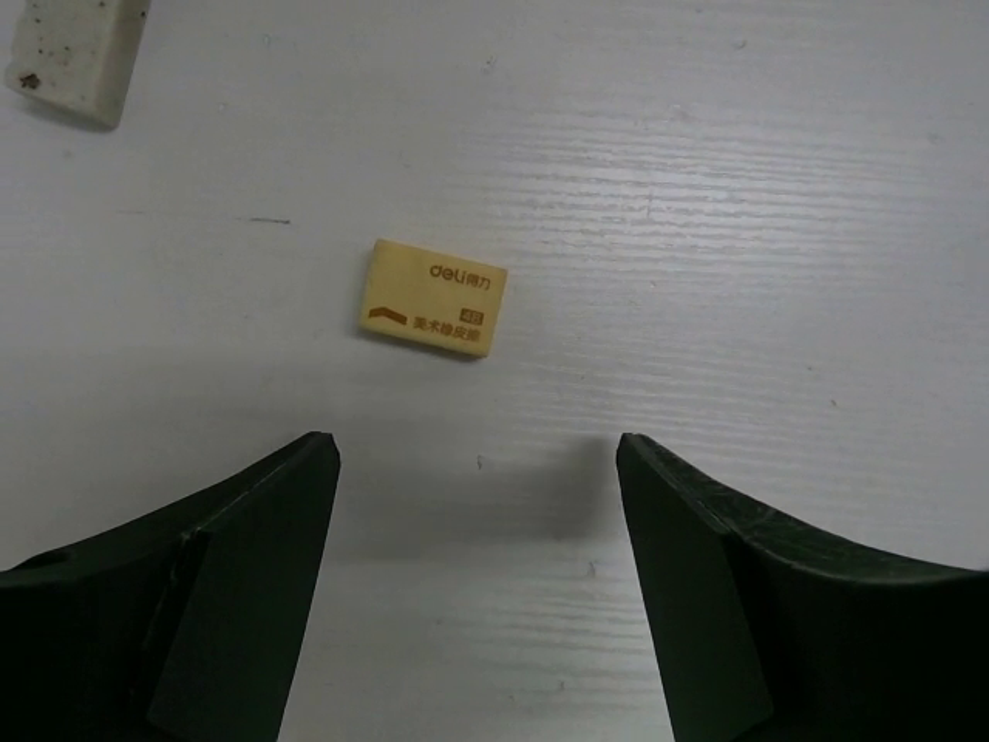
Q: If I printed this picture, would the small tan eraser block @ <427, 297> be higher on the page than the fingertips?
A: yes
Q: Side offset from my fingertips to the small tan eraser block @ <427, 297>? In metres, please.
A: left by 0.011 metres
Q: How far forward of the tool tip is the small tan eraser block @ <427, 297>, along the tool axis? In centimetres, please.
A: around 2.4 centimetres
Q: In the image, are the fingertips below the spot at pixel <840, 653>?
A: no
